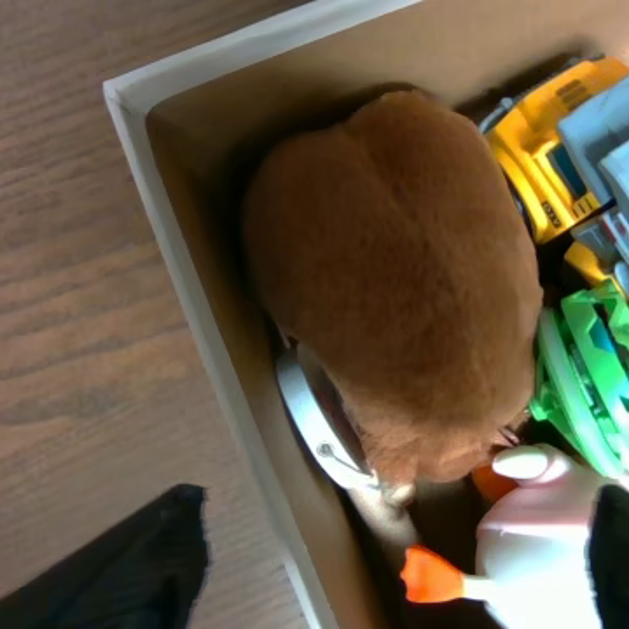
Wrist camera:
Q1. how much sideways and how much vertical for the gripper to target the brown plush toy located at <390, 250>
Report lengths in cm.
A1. right 0.1 centimetres, then up 2.8 centimetres

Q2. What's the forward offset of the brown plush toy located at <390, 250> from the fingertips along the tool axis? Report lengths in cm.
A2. around 5.3 centimetres

